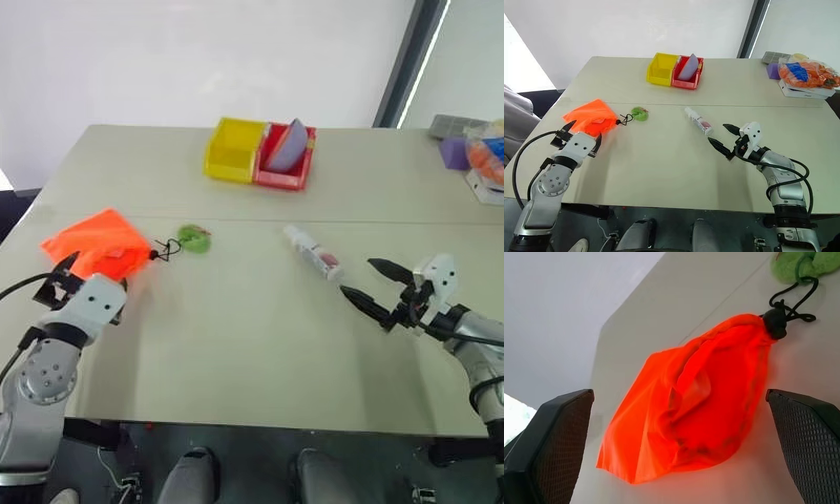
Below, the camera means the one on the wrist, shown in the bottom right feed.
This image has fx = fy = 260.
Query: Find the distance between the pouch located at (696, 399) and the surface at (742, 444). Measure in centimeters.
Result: It comes to 4.1 centimeters.
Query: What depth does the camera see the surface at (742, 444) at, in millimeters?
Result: Roughly 168 millimeters from the viewpoint.
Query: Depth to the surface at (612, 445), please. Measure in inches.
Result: That's 9.8 inches.
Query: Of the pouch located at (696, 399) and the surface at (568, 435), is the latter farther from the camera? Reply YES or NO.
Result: NO.
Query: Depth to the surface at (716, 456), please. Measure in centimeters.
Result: Depth: 16.4 centimeters.
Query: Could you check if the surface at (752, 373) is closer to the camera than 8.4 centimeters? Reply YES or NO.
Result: NO.
